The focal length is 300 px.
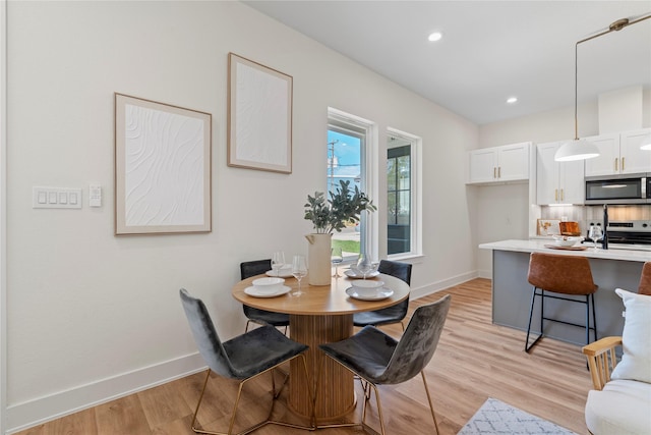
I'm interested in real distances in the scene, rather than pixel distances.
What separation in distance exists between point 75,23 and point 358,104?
100 inches

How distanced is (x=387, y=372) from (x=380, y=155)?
2910mm

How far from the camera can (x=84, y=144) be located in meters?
1.85

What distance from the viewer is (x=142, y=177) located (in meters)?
2.04

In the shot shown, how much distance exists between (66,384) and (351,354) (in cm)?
174

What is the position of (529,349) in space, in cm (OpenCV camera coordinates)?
(183, 118, 267)

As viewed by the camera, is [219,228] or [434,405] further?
[219,228]

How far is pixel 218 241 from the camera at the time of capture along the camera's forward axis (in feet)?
7.85

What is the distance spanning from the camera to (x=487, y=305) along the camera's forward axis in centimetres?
398

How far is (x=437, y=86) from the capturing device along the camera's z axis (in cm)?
407

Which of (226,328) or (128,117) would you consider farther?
(226,328)

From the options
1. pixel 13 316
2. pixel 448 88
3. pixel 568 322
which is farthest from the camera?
pixel 448 88

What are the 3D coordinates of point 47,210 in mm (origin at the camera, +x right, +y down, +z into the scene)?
(-1625, -42, 1742)

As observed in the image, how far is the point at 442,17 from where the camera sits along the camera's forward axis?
2.67 meters

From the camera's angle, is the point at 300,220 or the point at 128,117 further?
the point at 300,220

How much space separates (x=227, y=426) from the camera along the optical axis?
170cm

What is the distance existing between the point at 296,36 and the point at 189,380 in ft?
10.2

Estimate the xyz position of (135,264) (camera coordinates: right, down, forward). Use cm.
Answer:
(-129, 32, 203)

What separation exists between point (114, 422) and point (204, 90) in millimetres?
2269

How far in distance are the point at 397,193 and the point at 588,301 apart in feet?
7.86

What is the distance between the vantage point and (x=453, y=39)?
299 cm

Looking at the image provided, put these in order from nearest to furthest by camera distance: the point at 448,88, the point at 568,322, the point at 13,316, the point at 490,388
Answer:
the point at 13,316, the point at 490,388, the point at 568,322, the point at 448,88

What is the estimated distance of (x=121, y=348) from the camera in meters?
1.98
